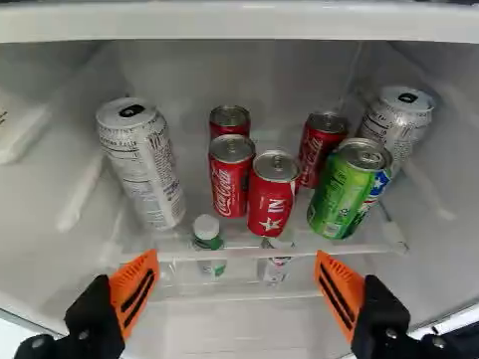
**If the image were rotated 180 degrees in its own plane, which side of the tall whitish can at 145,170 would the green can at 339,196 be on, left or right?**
Left

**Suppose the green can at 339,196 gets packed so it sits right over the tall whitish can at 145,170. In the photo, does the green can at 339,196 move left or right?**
Left

